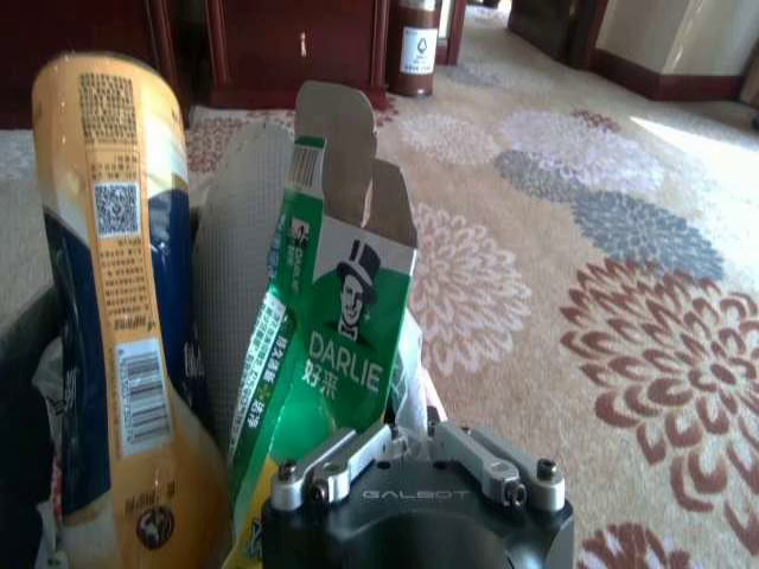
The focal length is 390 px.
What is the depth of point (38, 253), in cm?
71.3
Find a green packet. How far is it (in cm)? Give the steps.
Pixel: (317, 370)
Edges: (256, 321), (395, 349)
Size in the image = √((395 - 256)² + (349 - 321)²) = 142 px
Actual size ≈ 5.9 cm
Depth = focal length × actual size / size in the image = 390 × 5.9 / 142 = 16.2 cm
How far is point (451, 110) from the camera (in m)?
1.468
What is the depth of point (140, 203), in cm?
16.6
